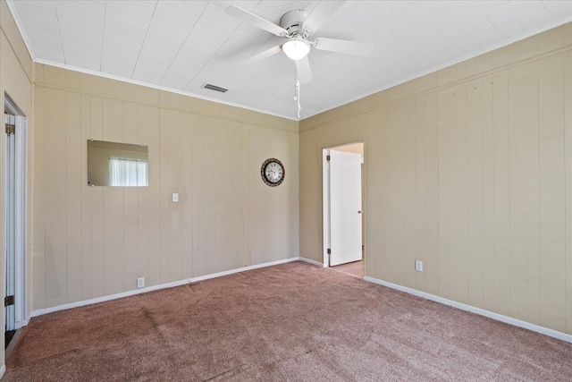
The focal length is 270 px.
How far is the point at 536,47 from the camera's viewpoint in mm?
2434

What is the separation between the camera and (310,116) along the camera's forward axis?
490cm

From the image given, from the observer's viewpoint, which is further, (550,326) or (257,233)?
(257,233)

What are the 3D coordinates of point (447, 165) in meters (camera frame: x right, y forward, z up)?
(1.78, 3.04, 0.29)

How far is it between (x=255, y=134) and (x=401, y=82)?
2.30 meters

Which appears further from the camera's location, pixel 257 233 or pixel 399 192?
pixel 257 233

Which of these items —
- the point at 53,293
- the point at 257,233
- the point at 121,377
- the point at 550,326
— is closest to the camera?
the point at 121,377

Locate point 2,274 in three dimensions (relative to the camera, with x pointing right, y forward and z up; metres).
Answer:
(-1.97, 1.90, -0.58)

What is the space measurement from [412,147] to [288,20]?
213cm

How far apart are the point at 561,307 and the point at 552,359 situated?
1.69 feet

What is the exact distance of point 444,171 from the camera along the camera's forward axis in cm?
306

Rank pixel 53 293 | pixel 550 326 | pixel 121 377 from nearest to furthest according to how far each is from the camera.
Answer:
pixel 121 377 → pixel 550 326 → pixel 53 293

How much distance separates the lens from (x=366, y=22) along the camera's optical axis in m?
2.24

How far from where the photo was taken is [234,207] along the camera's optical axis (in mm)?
4301

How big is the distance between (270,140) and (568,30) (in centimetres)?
363

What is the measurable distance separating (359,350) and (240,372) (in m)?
0.93

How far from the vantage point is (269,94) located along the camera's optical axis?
3873 millimetres

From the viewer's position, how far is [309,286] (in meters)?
3.64

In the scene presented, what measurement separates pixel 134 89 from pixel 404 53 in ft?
10.3

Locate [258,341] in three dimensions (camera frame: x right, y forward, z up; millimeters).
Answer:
(-229, 2305, -1260)

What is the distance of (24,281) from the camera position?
2604 millimetres

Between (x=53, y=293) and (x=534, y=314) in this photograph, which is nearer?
(x=534, y=314)

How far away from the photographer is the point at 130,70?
10.2 feet
